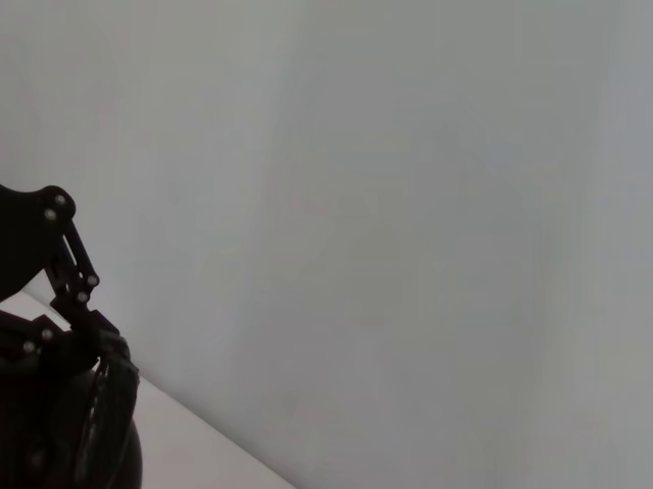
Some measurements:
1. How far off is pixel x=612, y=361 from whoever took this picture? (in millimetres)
355 mm
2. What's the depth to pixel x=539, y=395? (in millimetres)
381 mm
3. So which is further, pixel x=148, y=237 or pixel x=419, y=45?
pixel x=148, y=237
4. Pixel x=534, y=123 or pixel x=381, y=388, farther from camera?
pixel x=381, y=388
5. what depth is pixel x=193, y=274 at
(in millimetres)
580 mm
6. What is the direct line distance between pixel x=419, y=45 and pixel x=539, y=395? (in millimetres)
239 mm
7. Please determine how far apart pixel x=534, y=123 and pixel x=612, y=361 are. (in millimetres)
145 mm
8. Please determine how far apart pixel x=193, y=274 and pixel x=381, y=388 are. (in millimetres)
223 mm
